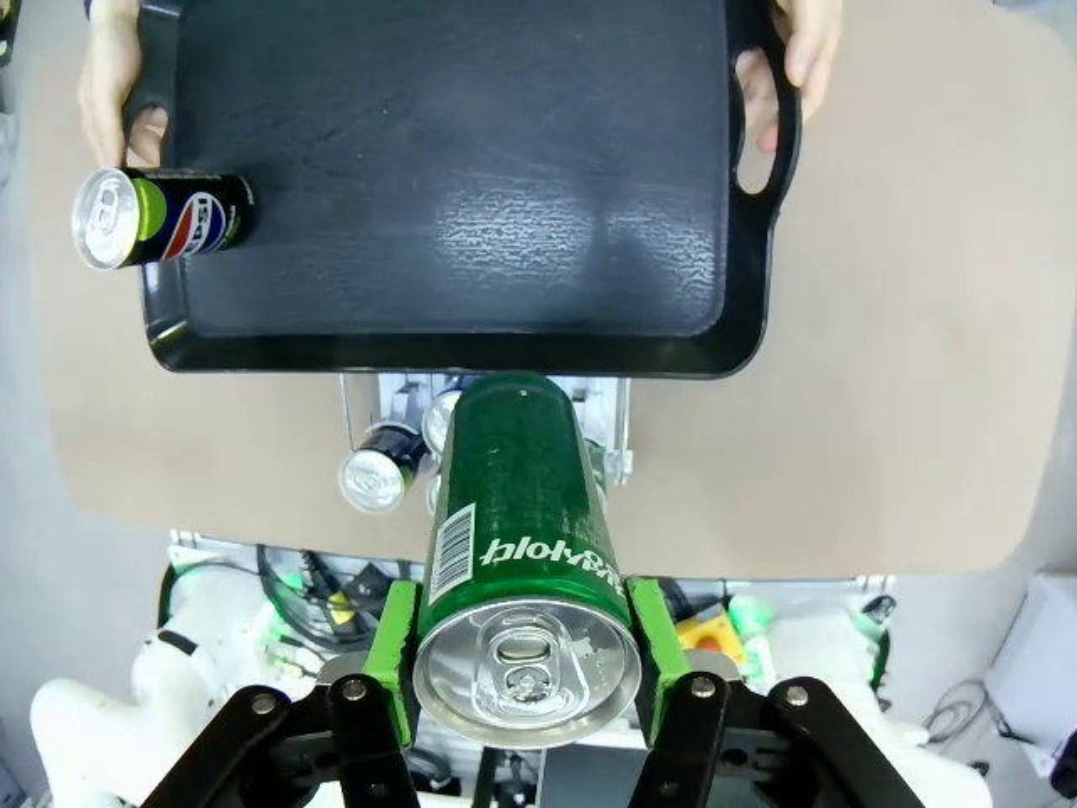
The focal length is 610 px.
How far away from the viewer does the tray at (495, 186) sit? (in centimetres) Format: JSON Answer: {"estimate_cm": 32.8}
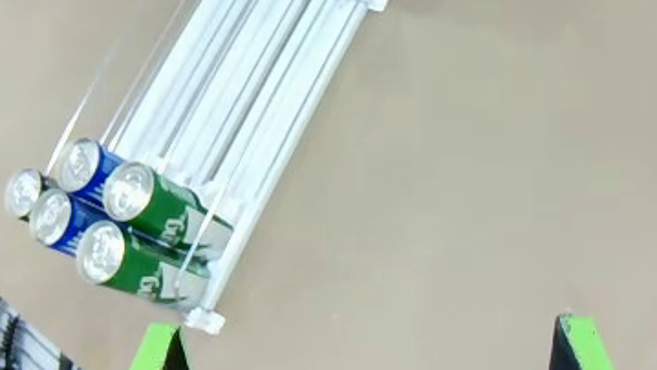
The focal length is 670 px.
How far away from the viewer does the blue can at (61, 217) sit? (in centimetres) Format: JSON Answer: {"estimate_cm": 52.9}
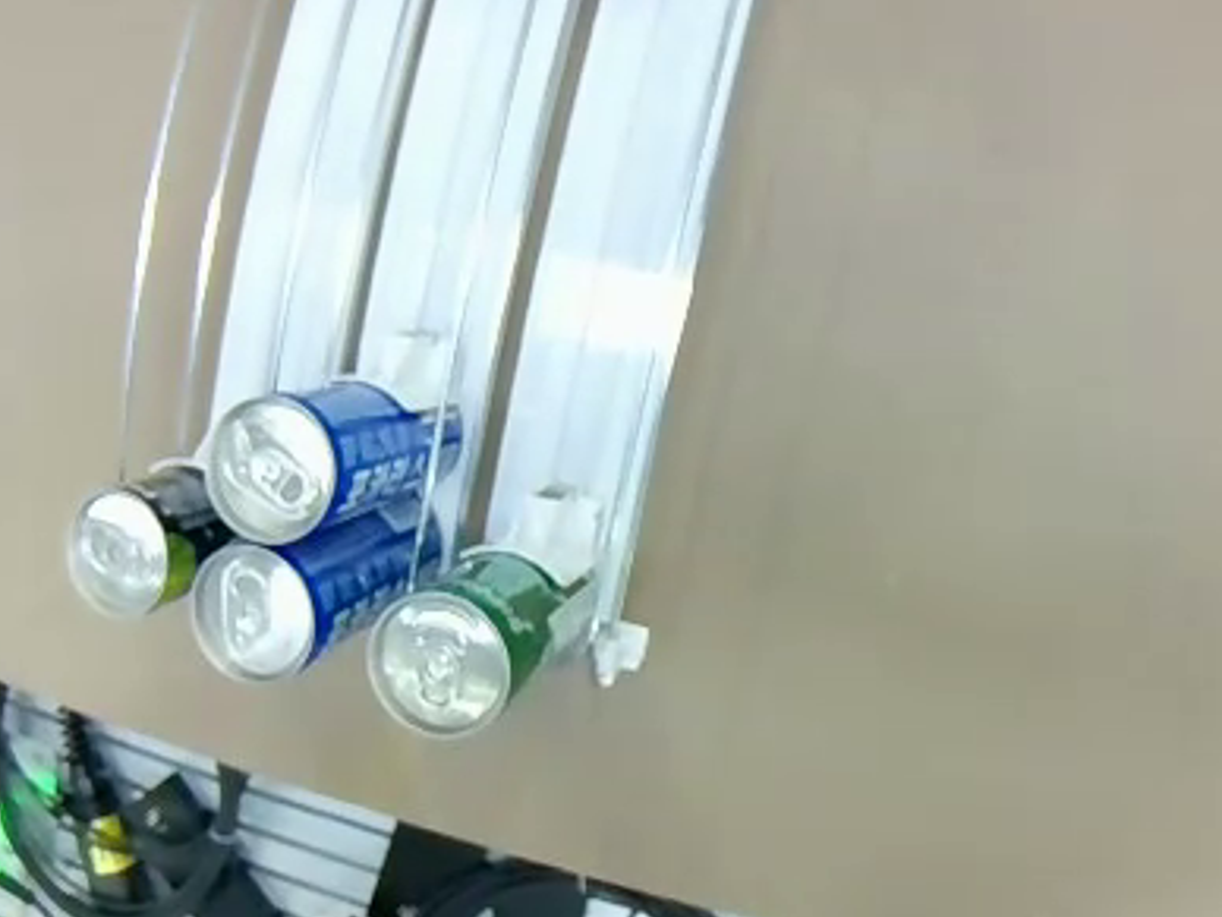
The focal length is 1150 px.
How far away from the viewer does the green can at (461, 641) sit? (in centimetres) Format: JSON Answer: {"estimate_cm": 37.7}
